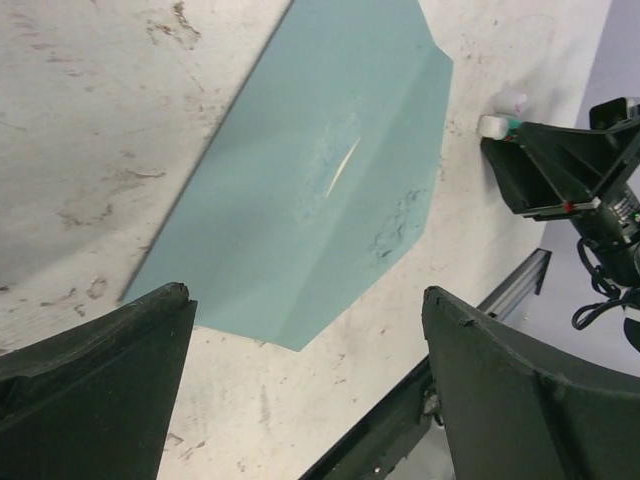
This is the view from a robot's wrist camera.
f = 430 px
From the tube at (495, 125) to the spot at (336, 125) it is 197mm.
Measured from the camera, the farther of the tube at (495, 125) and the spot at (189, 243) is the tube at (495, 125).
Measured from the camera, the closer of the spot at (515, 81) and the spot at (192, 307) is the spot at (192, 307).
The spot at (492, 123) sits 375mm from the camera.
